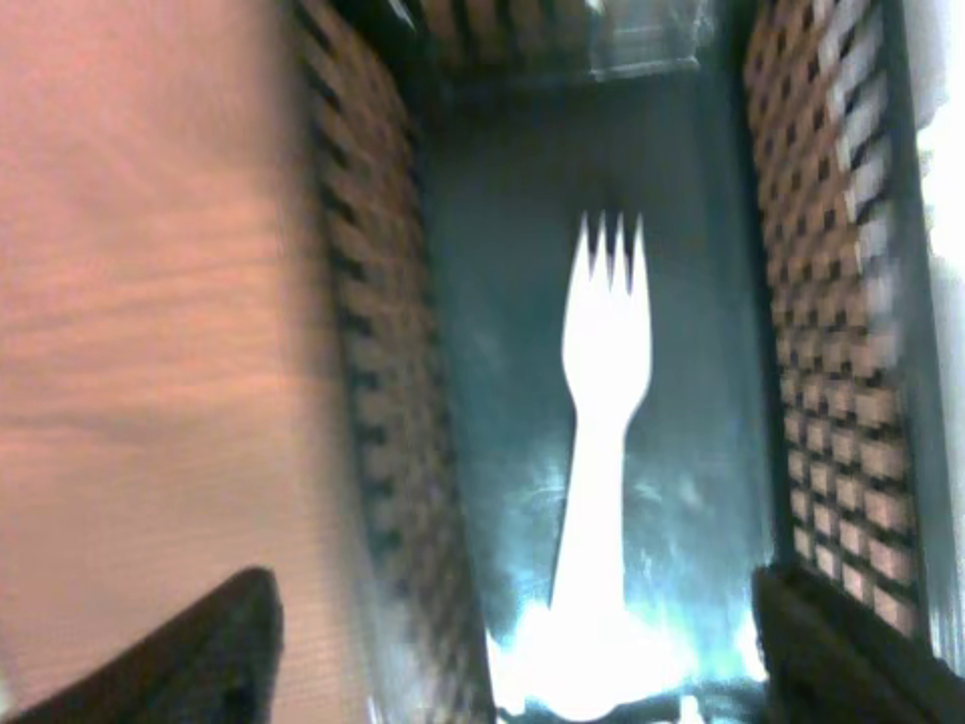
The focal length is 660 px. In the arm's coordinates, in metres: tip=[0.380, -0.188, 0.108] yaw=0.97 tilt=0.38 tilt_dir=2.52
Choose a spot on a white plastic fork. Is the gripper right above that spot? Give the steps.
White plastic fork: at (606, 310)
Spot straight below the gripper: (532, 438)
Gap right in the image: about 0.023 m
Gap up in the image: about 0.042 m
Image right, in the arm's axes = (cos(yaw), sin(yaw)) = (cos(0.97), sin(0.97)) = (0.565, 0.825)
Image up, in the arm's axes = (-sin(yaw), cos(yaw)) = (-0.825, 0.565)
Move = gap right * image right + gap up * image up = 0.023 * (0.565, 0.825) + 0.042 * (-0.825, 0.565) = (-0.022, 0.043) m
Goal = tip + move = (0.380, -0.188) + (-0.022, 0.043) = (0.358, -0.145) m
Length of the move = sqrt((-0.022)^2 + 0.043^2) = 0.048 m
Lined up (within 0.02 m)? 0.048 >= 0.02, so no
